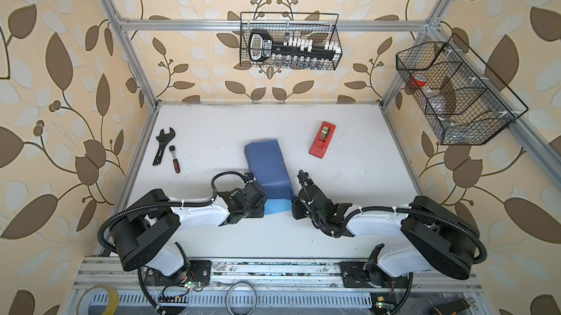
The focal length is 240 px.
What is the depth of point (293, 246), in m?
0.810
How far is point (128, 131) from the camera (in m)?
1.033
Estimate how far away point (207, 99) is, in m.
1.246
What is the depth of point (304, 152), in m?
1.043
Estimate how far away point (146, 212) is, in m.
0.468
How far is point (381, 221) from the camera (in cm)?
52.9
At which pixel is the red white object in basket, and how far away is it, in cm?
(417, 81), 81.5 cm
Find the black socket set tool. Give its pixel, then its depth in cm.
(291, 53), 86.8 cm
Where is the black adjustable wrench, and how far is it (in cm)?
(162, 139), 107.3 cm
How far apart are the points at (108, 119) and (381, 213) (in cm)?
92.9
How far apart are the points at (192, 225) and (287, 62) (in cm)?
64.0
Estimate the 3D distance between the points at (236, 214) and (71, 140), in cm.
54.5
